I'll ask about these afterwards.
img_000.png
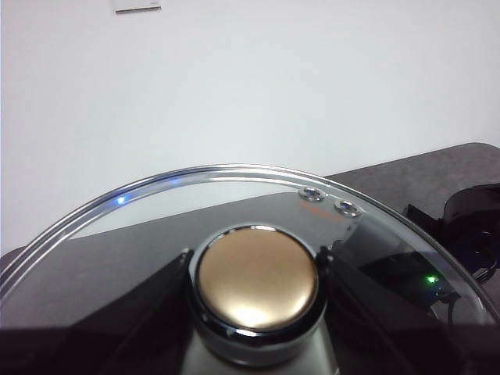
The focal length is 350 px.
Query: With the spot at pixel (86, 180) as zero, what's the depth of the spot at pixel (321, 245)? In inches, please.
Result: -24.1 inches.
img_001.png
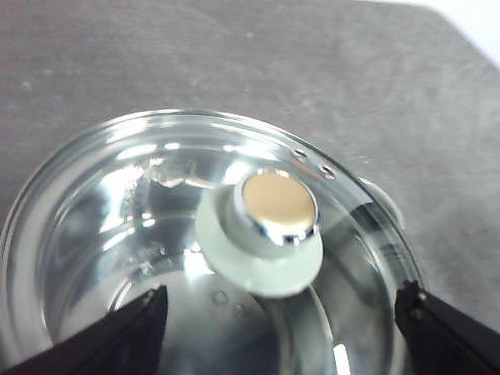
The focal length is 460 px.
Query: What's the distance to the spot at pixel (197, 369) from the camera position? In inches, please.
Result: 12.9 inches.
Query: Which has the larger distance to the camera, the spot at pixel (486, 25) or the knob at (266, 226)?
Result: The spot at pixel (486, 25).
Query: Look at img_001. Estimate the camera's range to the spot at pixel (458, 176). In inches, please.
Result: 25.0 inches.
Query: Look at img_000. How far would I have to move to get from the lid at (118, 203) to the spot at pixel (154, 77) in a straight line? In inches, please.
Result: 24.3 inches.
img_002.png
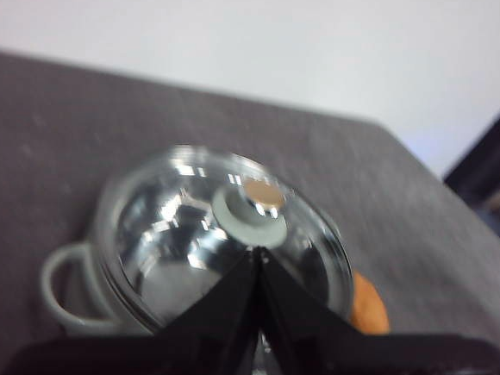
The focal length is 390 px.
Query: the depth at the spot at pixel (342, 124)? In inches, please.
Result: 40.1 inches.
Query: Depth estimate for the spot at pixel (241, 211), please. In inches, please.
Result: 12.4 inches.
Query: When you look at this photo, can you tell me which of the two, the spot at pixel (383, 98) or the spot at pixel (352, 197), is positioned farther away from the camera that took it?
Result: The spot at pixel (383, 98).
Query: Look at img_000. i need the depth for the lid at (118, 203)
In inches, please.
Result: 7.4 inches.
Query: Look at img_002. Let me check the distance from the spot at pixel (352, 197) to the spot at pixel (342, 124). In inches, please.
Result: 12.6 inches.
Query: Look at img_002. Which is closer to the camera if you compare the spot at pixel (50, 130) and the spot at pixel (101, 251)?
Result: The spot at pixel (101, 251).
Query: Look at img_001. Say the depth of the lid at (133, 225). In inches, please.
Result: 12.8 inches.
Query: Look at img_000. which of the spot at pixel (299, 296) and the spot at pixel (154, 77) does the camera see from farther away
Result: The spot at pixel (154, 77).
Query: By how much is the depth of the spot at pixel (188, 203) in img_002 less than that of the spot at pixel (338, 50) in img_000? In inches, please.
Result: 16.6 inches.
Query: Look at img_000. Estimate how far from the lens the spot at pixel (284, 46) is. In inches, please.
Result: 31.3 inches.
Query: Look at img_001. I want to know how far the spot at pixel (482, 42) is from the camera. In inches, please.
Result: 47.0 inches.
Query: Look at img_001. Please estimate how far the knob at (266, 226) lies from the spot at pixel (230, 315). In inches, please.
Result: 6.5 inches.
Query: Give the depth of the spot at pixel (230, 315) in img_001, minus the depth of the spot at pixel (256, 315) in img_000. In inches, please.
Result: 10.5 inches.
